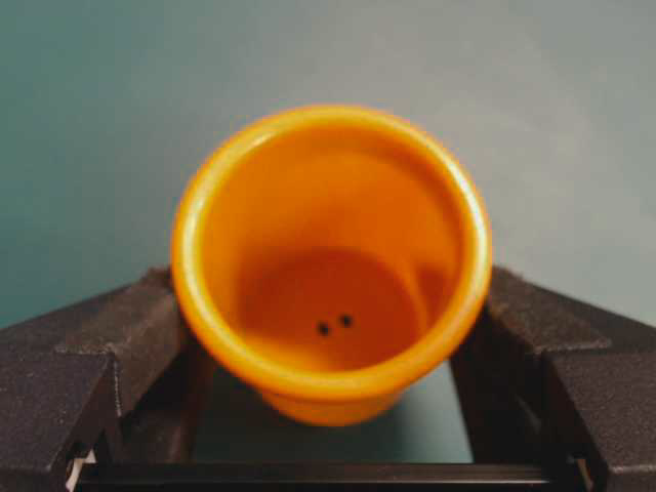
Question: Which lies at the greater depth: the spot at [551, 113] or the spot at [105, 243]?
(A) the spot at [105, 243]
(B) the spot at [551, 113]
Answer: B

